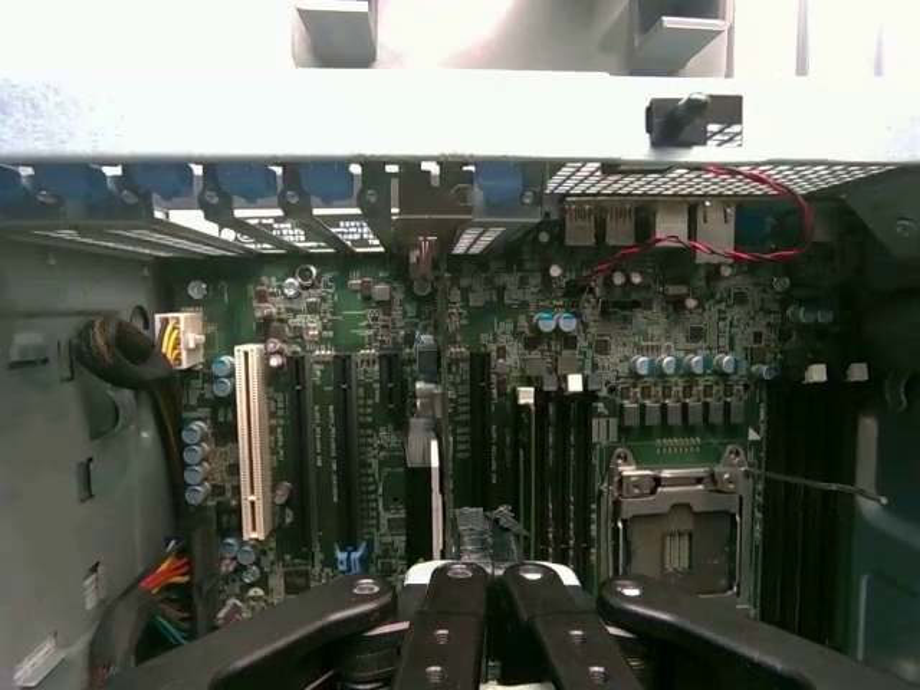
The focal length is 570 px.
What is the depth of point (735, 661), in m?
0.084
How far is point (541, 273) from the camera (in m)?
0.261
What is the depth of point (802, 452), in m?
0.274
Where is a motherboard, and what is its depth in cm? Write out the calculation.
Pixel: (375, 406)
Endpoints: (184, 430), (763, 411)
Apparent size = √((763 − 184)² + (430 − 411)²) = 579 px
Actual size ≈ 27.0 cm
Distance from the camera = focal length × actual size / apparent size = 570 × 27.0 / 579 = 26.6 cm
